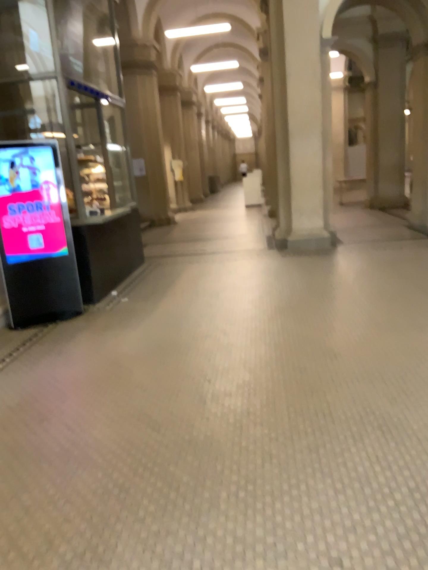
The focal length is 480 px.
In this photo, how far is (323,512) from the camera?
6.51 feet

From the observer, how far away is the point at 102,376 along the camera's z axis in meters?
3.53

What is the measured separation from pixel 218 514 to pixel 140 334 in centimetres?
249

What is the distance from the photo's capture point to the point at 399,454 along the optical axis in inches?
91.7

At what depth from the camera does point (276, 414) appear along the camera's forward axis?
279 centimetres

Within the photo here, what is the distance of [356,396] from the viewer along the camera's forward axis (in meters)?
2.91

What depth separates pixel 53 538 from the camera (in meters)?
1.96

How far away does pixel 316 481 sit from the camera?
7.15ft

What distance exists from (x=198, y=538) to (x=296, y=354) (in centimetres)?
191

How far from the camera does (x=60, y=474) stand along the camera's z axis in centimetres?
239

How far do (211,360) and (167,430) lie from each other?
3.22 feet

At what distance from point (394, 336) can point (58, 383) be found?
8.65 feet

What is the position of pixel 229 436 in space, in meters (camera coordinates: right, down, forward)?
(0.08, 0.84, 2.61)

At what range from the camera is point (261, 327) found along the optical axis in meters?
4.26

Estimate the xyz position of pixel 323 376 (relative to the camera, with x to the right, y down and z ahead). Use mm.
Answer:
(731, 628, 3217)

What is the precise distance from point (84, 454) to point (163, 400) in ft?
2.16

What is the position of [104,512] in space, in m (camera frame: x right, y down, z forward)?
(-0.48, 1.01, 2.10)
